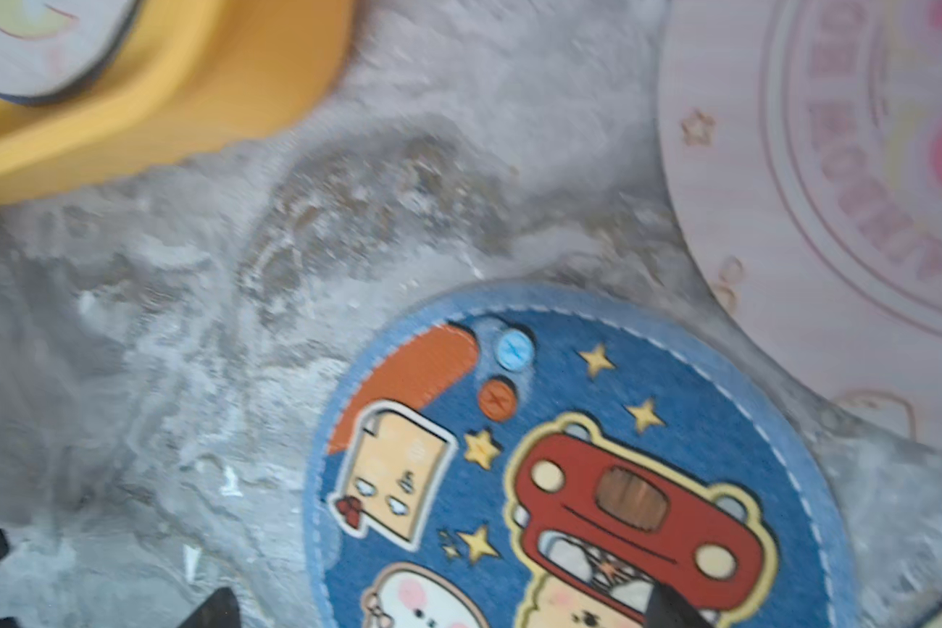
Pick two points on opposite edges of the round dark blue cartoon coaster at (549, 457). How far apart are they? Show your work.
Physical size ≈ 18.7 cm
Edges: (307, 534), (841, 527)
Size in the image = √((841 − 307)² + (534 − 527)²) = 534 px
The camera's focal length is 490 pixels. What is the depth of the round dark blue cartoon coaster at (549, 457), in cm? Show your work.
Depth = focal length × physical size / size in the image = 490 × 18.7 / 534 = 17.2 cm
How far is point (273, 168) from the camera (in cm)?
19.9
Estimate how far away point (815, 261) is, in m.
0.131
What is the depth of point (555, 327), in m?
0.159
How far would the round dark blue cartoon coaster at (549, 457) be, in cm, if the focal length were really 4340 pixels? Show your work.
Depth = focal length × physical size / size in the image = 4340 × 18.7 / 534 = 152.0 cm
